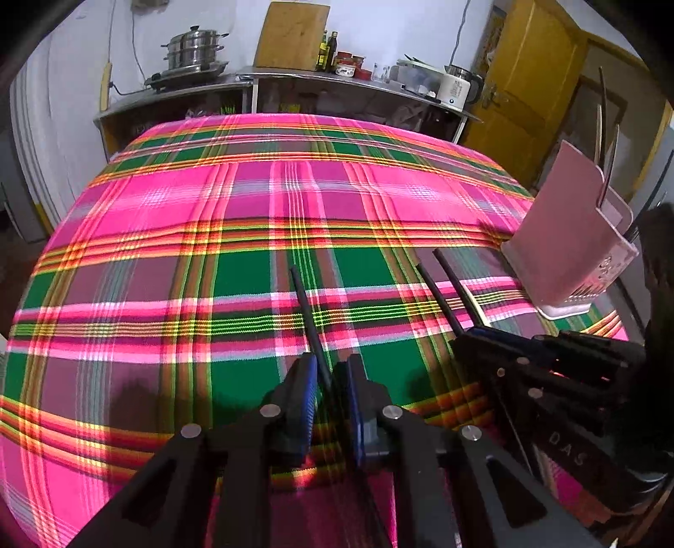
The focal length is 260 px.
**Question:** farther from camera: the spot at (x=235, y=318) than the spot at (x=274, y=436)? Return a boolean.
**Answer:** True

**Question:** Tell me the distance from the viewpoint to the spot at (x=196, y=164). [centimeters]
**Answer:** 22.7

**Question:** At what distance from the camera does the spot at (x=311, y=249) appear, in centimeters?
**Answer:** 17.6

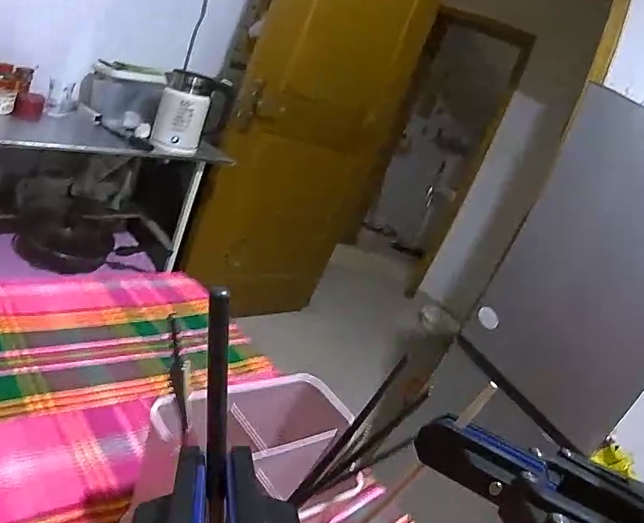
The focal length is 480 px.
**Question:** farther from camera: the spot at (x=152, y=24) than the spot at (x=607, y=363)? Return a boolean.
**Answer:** True

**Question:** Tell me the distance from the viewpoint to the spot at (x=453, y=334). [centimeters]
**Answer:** 290.1

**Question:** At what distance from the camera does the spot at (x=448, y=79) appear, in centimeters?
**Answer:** 360.8

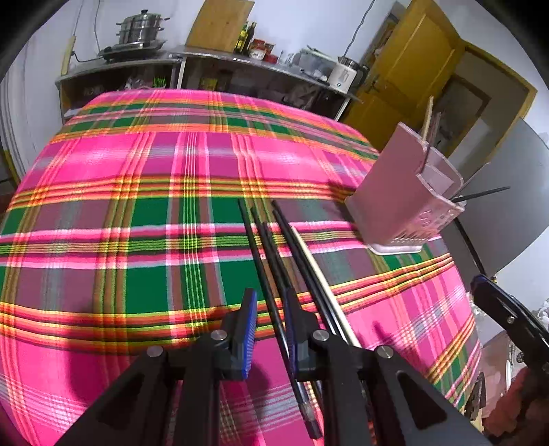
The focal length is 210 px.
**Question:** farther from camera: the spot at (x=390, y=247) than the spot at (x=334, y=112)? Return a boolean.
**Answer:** False

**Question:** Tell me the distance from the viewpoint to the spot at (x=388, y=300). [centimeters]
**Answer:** 20.9

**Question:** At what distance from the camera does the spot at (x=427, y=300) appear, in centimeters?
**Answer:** 23.6

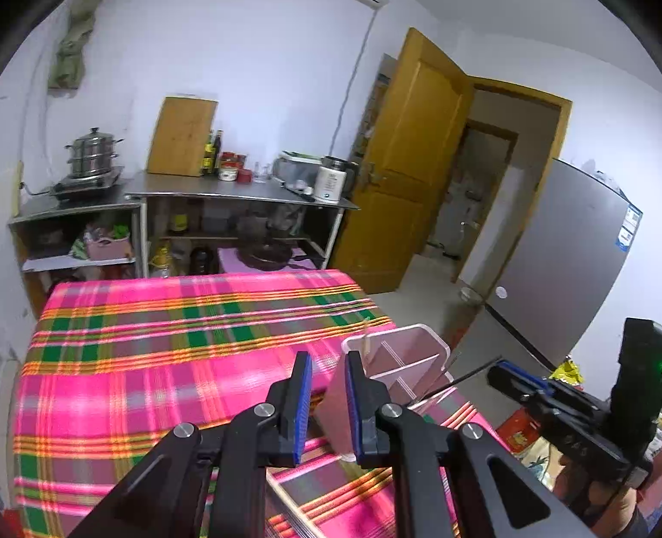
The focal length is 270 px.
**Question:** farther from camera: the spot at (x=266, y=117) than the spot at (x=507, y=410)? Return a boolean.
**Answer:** True

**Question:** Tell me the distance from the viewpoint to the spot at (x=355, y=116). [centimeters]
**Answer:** 163.0

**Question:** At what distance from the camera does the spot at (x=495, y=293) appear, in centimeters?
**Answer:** 105.7

